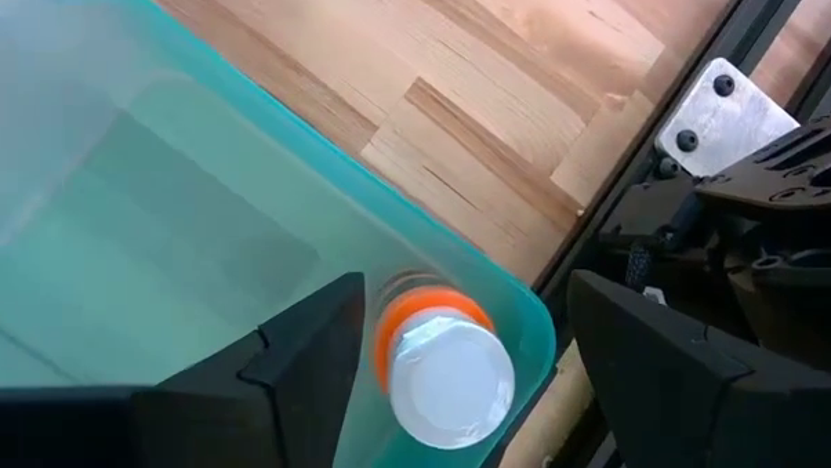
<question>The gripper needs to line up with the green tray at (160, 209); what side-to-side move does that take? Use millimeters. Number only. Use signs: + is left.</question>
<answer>122</answer>
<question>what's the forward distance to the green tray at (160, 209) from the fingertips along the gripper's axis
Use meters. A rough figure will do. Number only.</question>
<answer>0.07</answer>
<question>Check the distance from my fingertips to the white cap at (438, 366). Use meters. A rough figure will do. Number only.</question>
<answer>0.02</answer>
